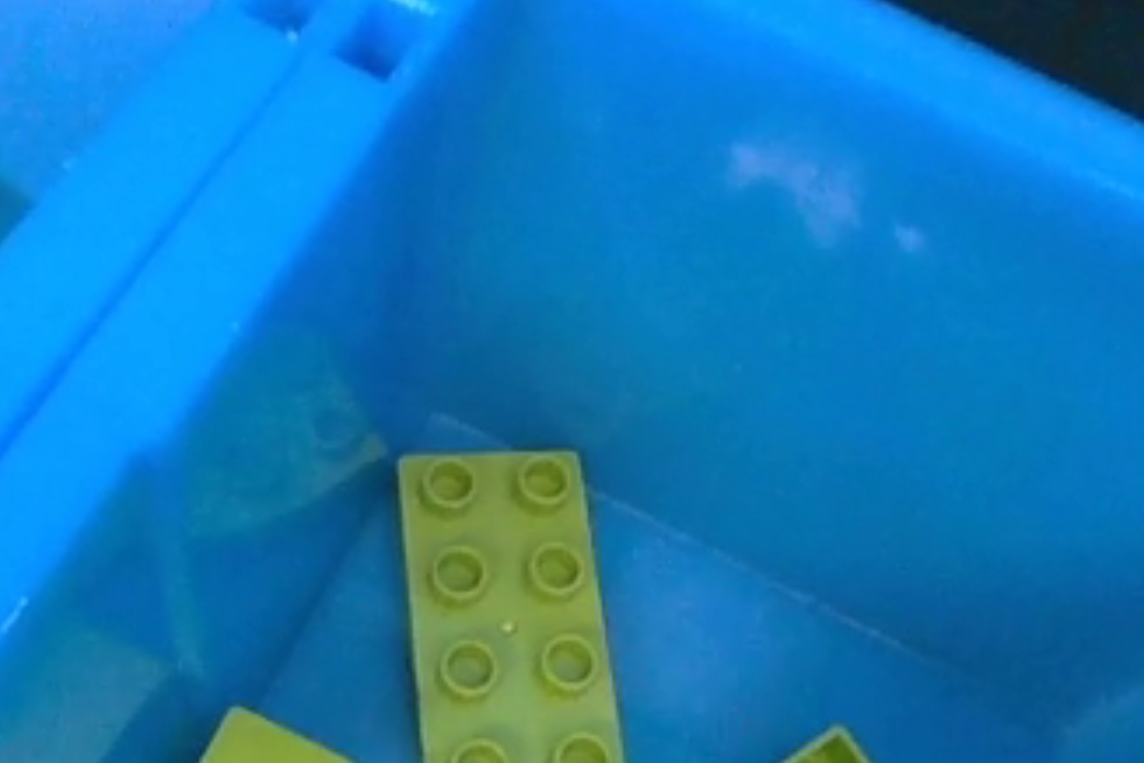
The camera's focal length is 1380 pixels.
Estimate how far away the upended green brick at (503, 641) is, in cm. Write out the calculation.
Physical size ~ 3.1 cm
Endpoints: (415, 649), (603, 633)
Size in the image = sqrt((603 - 415)**2 + (649 - 633)**2) = 189 px
Distance = focal length * physical size / size in the image = 1380 * 3.1 / 189 = 22.6 cm
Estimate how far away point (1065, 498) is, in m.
0.189
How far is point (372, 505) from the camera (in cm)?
22.8
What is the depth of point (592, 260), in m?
0.192
